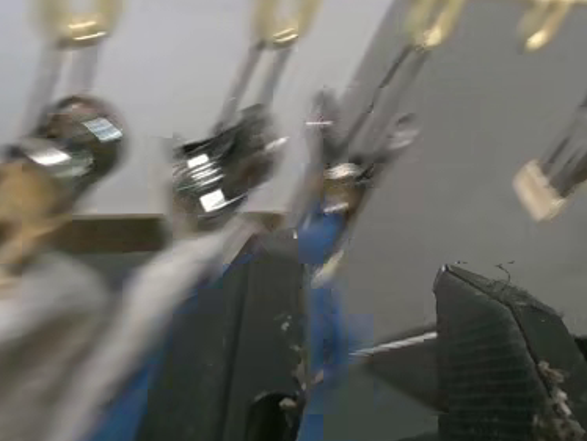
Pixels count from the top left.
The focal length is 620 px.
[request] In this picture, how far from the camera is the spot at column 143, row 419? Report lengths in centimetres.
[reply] 6.7 centimetres.
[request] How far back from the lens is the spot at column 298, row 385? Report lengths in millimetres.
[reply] 69 millimetres.
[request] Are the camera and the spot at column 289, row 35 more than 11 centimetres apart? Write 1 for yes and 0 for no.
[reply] 1
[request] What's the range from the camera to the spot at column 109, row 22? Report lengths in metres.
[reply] 0.132 metres.
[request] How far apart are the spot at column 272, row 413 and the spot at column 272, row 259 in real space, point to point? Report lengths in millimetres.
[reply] 26 millimetres.
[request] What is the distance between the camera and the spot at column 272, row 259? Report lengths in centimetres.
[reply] 8.8 centimetres.
